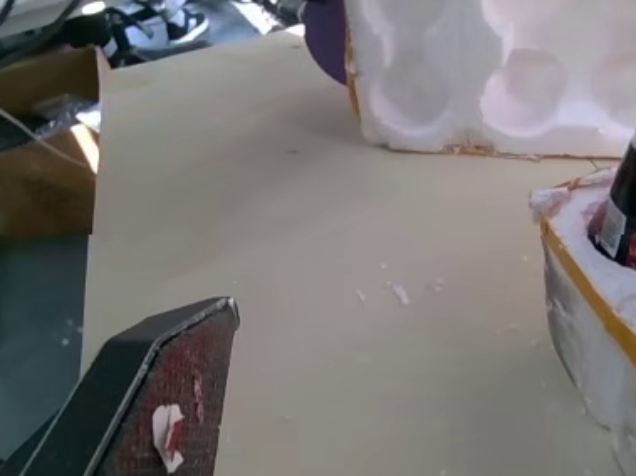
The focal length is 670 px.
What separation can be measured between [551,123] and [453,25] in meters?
0.108

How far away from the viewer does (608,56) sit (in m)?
0.461

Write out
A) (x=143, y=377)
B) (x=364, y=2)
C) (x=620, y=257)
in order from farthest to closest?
1. (x=364, y=2)
2. (x=620, y=257)
3. (x=143, y=377)

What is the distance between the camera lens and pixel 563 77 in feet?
1.585

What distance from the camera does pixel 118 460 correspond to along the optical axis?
0.062 metres

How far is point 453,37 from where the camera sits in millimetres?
484

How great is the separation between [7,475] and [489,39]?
1.558 feet

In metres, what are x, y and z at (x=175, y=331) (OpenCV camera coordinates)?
(-0.017, 0.011, 0.080)

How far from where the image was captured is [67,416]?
0.065m

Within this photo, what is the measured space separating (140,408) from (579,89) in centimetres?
48.4

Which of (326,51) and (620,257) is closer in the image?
(620,257)

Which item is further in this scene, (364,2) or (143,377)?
(364,2)

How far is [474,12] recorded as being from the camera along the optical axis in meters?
0.468

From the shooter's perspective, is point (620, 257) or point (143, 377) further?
point (620, 257)

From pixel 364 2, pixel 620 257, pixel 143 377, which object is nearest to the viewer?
pixel 143 377

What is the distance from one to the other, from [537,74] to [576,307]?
24.6 cm

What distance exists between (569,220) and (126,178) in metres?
0.406

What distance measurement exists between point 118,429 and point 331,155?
521 millimetres

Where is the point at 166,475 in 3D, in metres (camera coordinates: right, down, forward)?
(-0.016, 0.026, 0.071)

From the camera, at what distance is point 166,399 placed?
7.2 cm

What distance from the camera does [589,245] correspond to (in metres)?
0.294

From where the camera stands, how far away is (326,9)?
546mm

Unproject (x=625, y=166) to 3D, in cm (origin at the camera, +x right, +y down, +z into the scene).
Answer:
(13.1, -3.1, 27.5)
